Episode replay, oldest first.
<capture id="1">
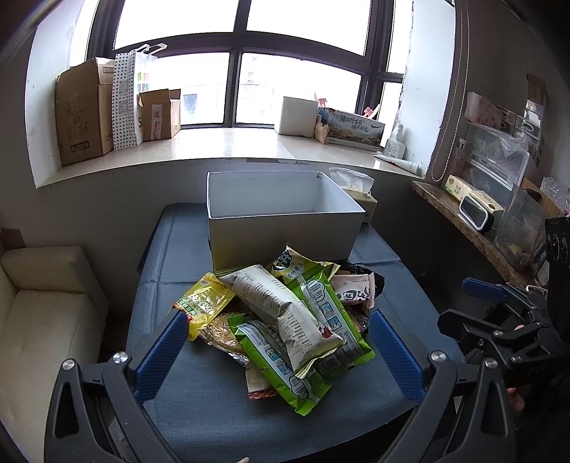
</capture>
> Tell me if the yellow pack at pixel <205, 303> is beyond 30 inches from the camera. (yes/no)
No.
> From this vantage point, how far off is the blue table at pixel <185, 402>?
Roughly 8.2 inches.
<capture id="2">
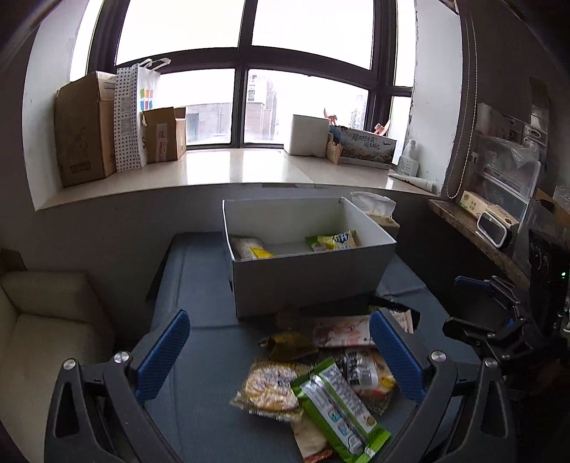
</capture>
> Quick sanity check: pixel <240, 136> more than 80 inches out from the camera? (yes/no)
No.
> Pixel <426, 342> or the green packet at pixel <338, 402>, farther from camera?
Pixel <426, 342>.
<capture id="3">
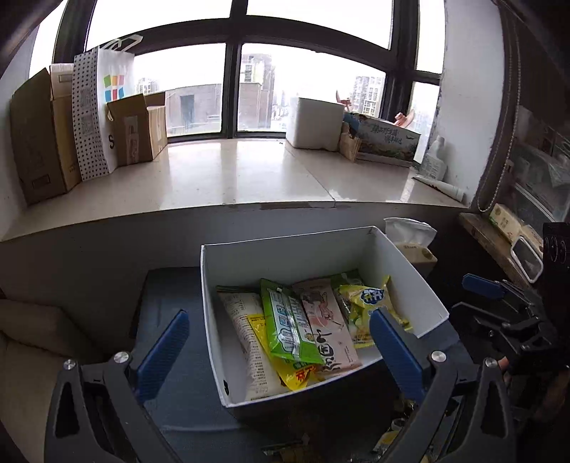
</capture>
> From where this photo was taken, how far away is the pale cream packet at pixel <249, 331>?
Roughly 10.3 inches.
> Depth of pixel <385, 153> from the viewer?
Roughly 26.7 inches.
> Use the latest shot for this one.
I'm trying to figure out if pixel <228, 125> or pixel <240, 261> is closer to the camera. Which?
Pixel <240, 261>.
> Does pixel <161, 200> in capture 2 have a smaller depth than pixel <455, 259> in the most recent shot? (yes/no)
Yes.
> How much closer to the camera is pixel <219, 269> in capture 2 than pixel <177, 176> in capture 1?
3.3 inches.
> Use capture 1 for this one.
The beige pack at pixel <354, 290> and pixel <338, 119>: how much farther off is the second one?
Roughly 18.7 inches.
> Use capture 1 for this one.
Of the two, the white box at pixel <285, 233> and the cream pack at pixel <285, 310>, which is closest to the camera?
The cream pack.
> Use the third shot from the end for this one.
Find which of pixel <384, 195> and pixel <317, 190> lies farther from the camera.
Pixel <384, 195>.
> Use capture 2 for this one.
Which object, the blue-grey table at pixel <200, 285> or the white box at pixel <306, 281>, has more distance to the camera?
The blue-grey table.
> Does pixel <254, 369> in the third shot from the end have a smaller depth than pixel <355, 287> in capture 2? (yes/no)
Yes.
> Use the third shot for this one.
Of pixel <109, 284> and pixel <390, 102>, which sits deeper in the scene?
Pixel <390, 102>.
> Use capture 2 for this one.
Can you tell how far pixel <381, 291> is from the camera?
Roughly 16.6 inches.
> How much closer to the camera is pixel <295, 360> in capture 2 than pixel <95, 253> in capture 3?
1.8 inches.
